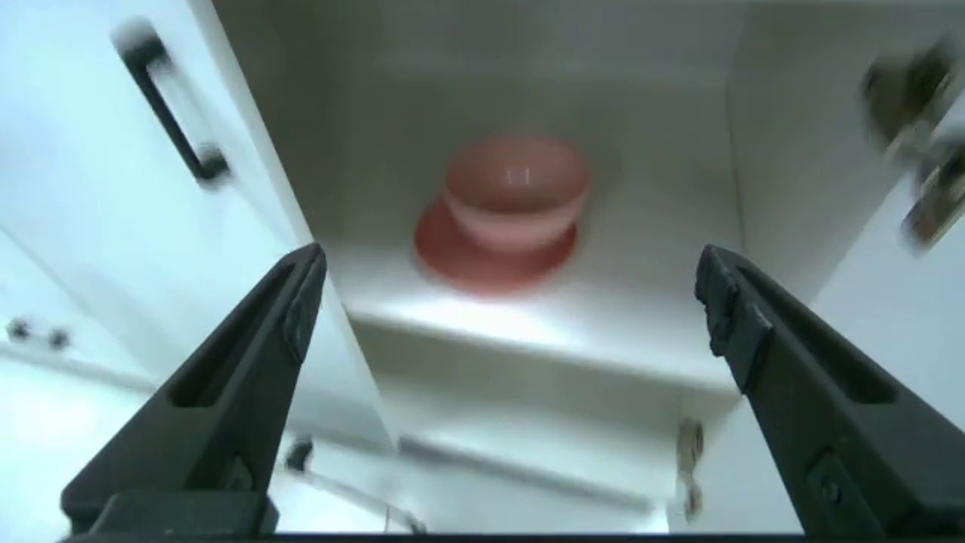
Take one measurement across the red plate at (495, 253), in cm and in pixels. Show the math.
True size ≈ 15.0 cm
Endpoints: (414, 239), (560, 265)
Size in pixels = sqrt((560 - 414)^2 + (265 - 239)^2) = 148 px
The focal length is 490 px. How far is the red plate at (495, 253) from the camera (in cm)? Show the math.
Depth = focal length * true size / size in pixels = 490 * 15.0 / 148 = 49.7 cm
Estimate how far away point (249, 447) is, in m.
0.083
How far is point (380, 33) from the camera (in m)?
0.758
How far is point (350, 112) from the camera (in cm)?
69.3
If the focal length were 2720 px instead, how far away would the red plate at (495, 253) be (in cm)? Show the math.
Depth = focal length * true size / size in pixels = 2720 * 15.0 / 148 = 275.7 cm
